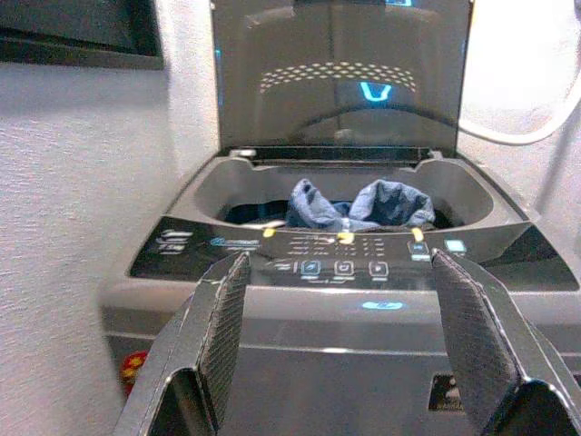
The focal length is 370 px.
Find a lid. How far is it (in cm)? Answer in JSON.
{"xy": [328, 73], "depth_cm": 64.3}
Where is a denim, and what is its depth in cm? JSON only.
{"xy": [386, 203], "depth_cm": 65.4}
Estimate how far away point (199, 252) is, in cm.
38.6
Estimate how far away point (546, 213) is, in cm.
86.8
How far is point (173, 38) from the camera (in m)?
0.767
